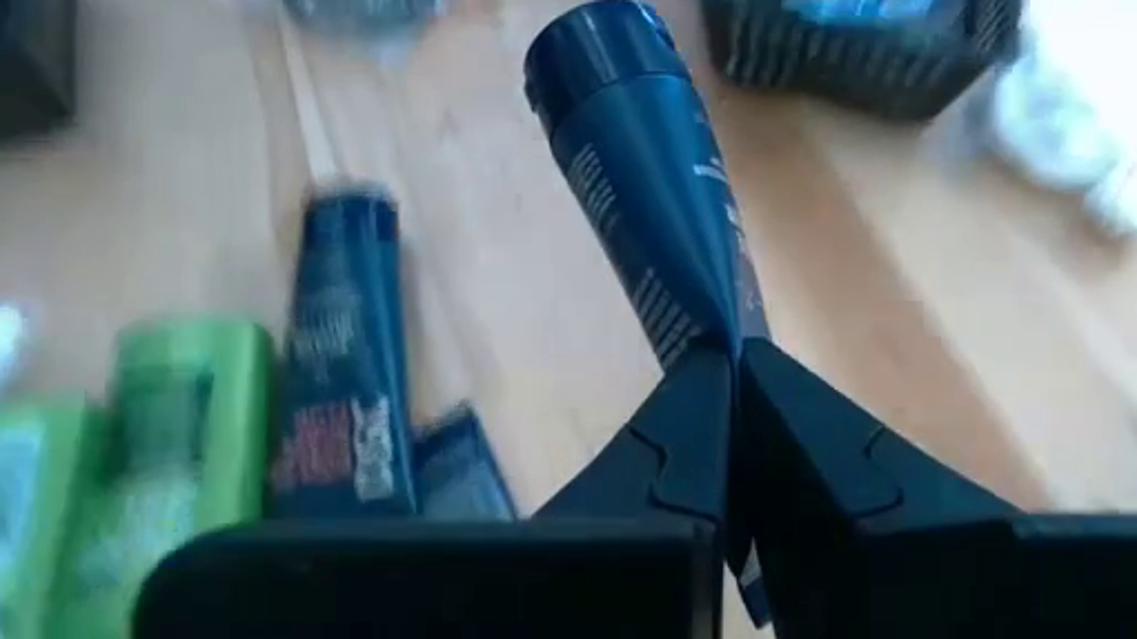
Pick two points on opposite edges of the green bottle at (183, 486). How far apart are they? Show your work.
Real span ≈ 3.9 cm
Endpoints: (103, 467), (261, 506)
Span in pixels = sqrt((261 - 103)^2 + (506 - 467)^2) = 163 px
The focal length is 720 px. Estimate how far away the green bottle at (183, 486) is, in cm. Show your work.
Depth = focal length * real span / span in pixels = 720 * 3.9 / 163 = 17.2 cm
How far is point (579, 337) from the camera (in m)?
0.226
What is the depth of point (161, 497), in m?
0.173
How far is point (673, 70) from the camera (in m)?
0.121
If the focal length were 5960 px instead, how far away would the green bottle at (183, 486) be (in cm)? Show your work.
Depth = focal length * real span / span in pixels = 5960 * 3.9 / 163 = 142.6 cm
